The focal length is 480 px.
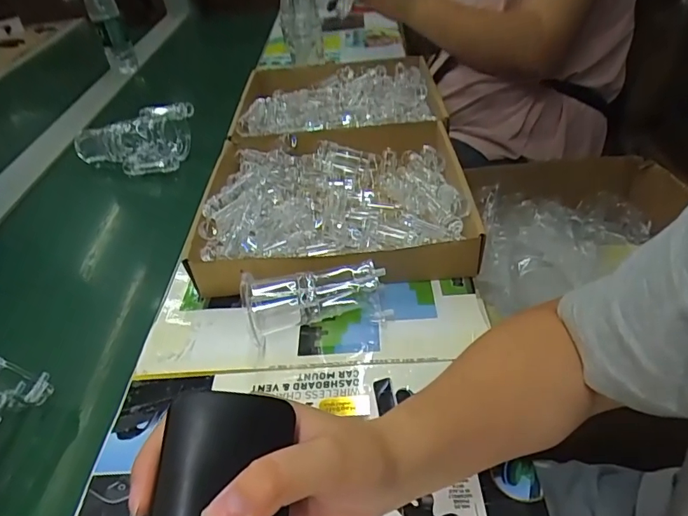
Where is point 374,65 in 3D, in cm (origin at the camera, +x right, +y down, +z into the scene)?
(5.6, -35.0, 86.7)

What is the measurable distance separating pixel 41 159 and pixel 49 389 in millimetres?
1034

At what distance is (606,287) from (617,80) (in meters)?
0.713

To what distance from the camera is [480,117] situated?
3.009 feet

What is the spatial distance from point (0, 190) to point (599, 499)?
143.4cm

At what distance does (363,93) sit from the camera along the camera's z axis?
2.763ft

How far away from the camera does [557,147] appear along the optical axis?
91.2cm

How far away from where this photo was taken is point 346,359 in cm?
43.9

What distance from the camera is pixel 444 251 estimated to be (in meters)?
0.477

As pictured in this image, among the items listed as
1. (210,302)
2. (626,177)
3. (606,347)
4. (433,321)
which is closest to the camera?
(606,347)

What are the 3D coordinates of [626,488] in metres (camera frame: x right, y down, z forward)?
(0.270, 0.221, 0.458)

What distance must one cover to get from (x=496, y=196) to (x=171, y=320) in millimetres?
592

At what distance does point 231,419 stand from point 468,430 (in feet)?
0.540

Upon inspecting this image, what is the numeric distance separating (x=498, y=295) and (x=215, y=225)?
454 millimetres

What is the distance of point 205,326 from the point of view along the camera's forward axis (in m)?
0.482

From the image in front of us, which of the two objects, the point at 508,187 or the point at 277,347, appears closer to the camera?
the point at 277,347

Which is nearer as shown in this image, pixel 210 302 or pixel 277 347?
pixel 277 347

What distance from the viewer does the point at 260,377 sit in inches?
17.08

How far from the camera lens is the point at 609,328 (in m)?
0.318

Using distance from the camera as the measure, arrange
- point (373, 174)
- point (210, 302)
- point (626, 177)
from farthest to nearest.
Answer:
point (626, 177), point (373, 174), point (210, 302)

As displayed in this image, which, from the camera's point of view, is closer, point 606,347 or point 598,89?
point 606,347

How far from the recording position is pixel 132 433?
40.2 centimetres

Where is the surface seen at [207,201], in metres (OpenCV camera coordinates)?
(-0.156, -0.065, 0.548)
